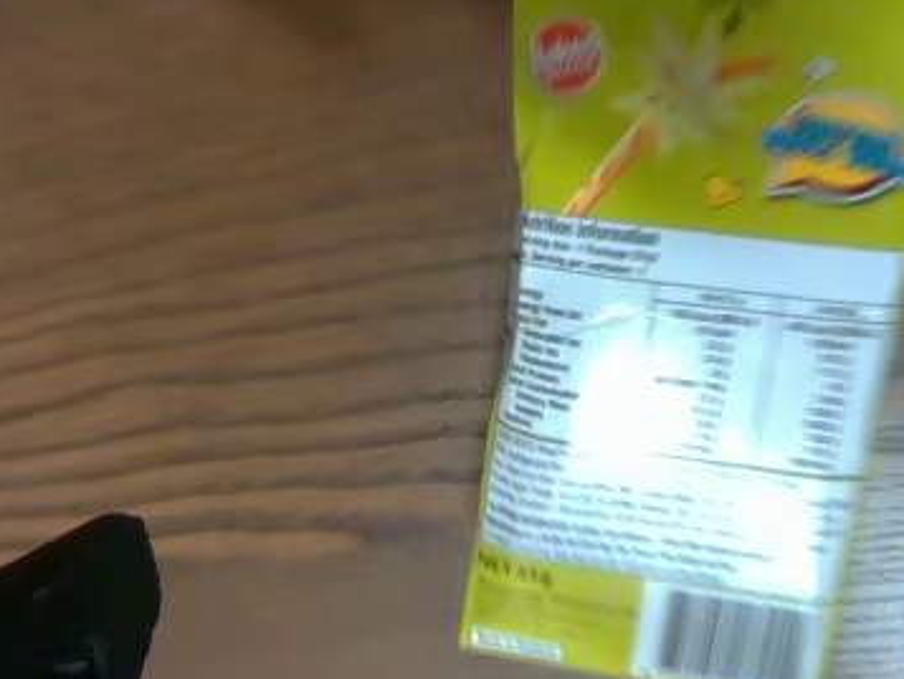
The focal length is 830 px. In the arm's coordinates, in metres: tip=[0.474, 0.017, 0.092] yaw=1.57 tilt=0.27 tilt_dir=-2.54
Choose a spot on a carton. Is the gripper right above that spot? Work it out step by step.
Carton: at (707, 320)
Spot straight below the gripper: (571, 367)
Offset right in the picture ≈ 0.025 m
Offset up in the picture ≈ 0.010 m
Picture right, in the arm's axes = (cos(yaw), sin(yaw)) = (cos(1.57), sin(1.57)) = (0.001, 1.000)
Picture up, in the arm's axes = (-sin(yaw), cos(yaw)) = (-1.000, 0.001)
Move = offset right · picture right + offset up · picture up = 0.025 · (0.001, 1.000) + 0.010 · (-1.000, 0.001) = (-0.010, 0.025) m
Goal = tip + move = (0.474, 0.017) + (-0.010, 0.025) = (0.464, 0.042) m
Length of the move = √((-0.010)² + 0.025²) = 0.027 m
Lined up (within 0.02 m)? 0.027 ≥ 0.02, so no
